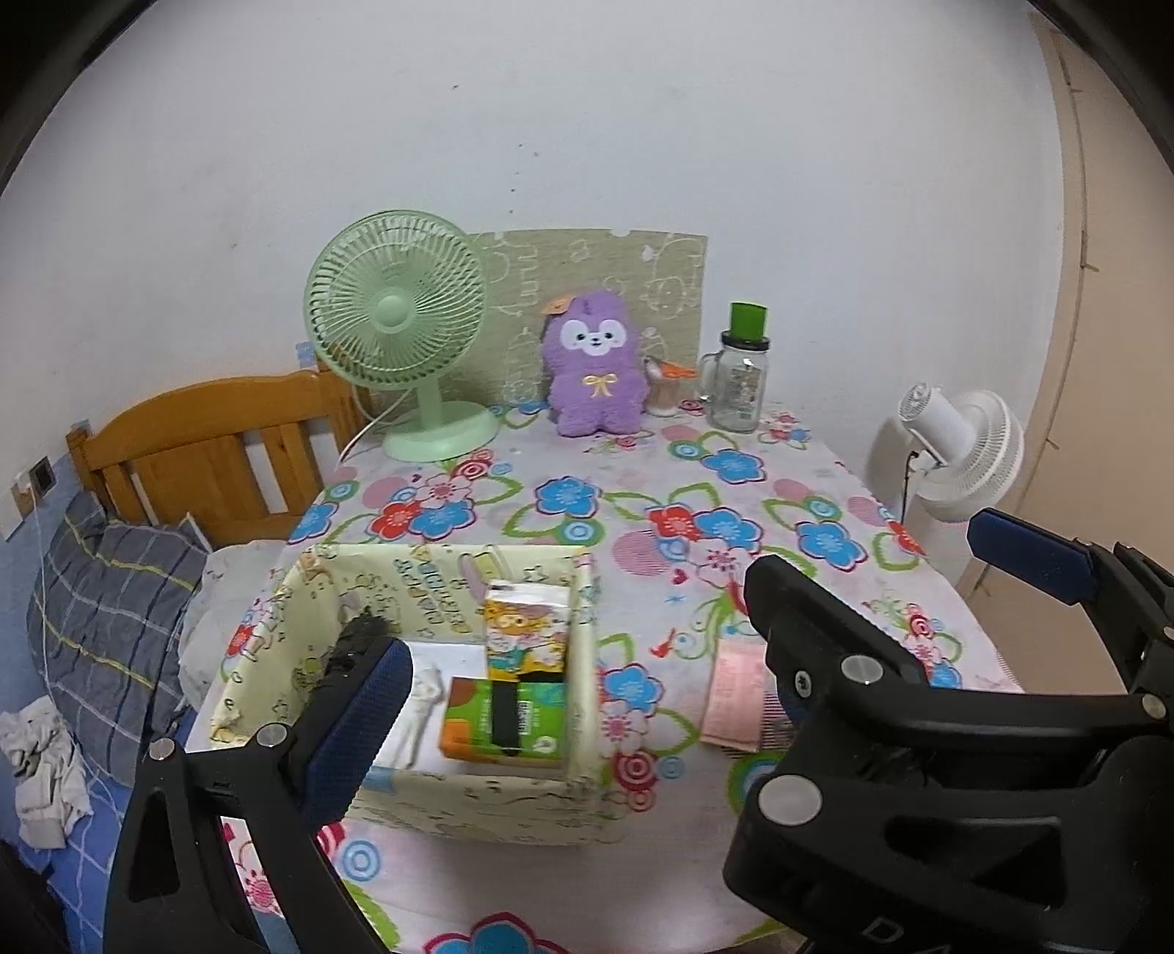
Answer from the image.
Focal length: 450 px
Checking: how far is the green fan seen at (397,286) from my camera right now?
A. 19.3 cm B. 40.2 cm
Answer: B
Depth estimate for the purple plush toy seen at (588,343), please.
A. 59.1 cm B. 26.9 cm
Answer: A
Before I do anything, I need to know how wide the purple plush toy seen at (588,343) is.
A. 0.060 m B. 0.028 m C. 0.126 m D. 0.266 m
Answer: C
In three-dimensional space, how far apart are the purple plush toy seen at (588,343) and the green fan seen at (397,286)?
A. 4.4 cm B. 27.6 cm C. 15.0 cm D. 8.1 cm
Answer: B
